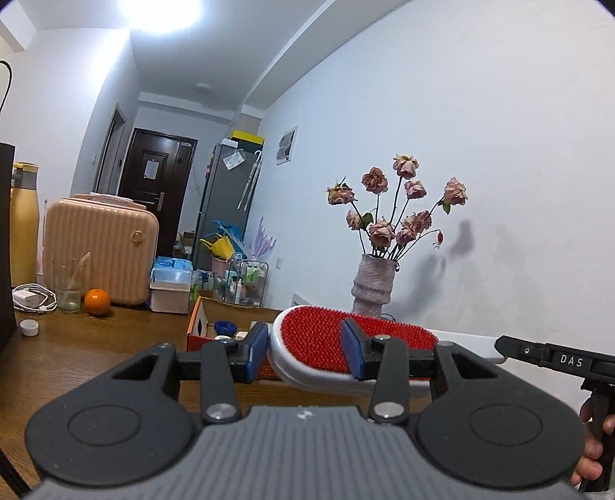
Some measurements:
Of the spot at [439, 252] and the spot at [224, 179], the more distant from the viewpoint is the spot at [224, 179].
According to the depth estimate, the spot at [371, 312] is 0.92 metres from the camera.
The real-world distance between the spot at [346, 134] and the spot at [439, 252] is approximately 1.04 metres.
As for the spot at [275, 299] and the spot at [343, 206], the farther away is the spot at [275, 299].
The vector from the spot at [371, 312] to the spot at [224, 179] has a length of 2.71 metres.
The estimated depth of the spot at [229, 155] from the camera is 3.10 metres.
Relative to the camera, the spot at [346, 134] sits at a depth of 1.65 metres.
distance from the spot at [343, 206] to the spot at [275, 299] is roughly 0.99 metres
